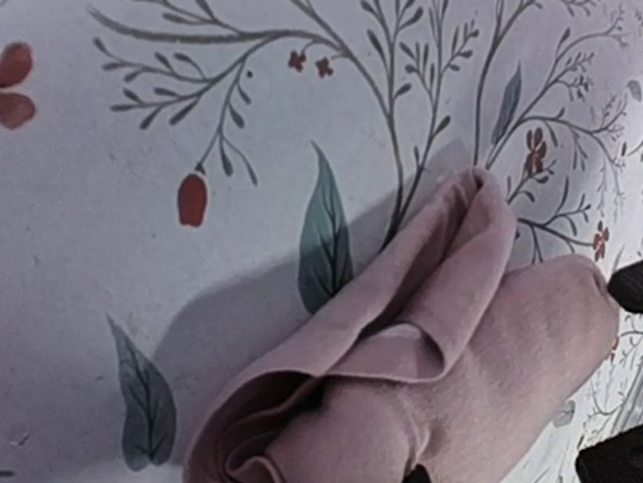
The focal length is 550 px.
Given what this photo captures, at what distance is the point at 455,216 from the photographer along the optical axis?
0.121 m

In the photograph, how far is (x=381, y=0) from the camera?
107 millimetres

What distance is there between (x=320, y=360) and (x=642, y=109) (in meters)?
0.233

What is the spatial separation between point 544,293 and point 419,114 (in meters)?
0.049

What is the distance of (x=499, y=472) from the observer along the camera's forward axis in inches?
4.14

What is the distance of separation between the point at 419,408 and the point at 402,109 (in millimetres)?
63

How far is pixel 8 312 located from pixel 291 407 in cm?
4.6

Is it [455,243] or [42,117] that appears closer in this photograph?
[42,117]

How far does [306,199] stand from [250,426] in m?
0.042

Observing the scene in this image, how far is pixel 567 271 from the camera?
11.2cm

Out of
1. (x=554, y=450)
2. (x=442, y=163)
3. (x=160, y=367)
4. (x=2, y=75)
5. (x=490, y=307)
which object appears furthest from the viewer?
(x=554, y=450)

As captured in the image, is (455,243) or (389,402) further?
(455,243)

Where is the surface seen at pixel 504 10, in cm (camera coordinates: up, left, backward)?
(6.6, -5.2, -14.0)

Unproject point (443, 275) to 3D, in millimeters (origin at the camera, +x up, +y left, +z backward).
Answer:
(-7, -24, -105)

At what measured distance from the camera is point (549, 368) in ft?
0.344

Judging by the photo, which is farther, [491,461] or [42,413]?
[491,461]

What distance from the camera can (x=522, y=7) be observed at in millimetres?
147

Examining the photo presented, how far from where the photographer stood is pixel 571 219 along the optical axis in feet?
0.598

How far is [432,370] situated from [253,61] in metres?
0.062

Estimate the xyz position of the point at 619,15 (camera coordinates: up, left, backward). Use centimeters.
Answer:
(10.2, -13.4, -20.6)

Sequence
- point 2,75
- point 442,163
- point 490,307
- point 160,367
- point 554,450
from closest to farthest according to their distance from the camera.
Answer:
point 2,75 → point 160,367 → point 490,307 → point 442,163 → point 554,450

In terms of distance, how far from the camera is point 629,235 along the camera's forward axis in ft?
0.767

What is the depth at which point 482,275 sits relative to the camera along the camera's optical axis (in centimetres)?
10.6
